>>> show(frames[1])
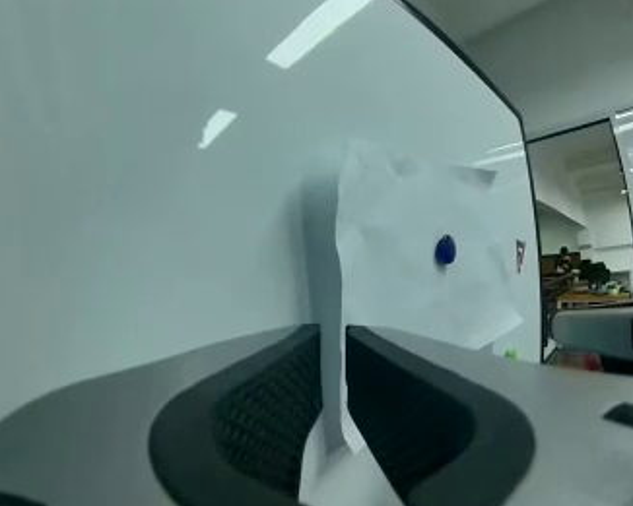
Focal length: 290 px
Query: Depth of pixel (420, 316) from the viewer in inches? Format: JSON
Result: {"value_in": 10.2}
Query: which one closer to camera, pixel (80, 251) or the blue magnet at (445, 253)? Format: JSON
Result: {"value": "pixel (80, 251)"}
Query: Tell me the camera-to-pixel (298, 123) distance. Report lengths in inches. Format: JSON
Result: {"value_in": 7.3}
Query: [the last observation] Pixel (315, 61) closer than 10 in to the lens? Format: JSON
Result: {"value": true}
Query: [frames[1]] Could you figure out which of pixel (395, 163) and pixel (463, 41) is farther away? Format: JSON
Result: {"value": "pixel (463, 41)"}
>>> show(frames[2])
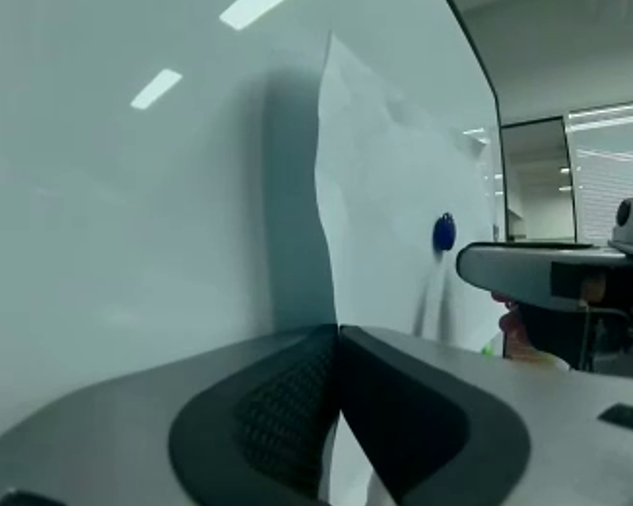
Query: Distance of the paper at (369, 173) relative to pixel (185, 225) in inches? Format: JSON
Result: {"value_in": 3.9}
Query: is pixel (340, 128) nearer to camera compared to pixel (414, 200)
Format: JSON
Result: {"value": true}
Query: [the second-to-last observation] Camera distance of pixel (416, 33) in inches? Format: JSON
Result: {"value_in": 11.3}
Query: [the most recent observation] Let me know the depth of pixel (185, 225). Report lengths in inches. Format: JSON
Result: {"value_in": 2.9}
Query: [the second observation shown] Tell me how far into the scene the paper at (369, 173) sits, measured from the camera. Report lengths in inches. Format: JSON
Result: {"value_in": 5.6}
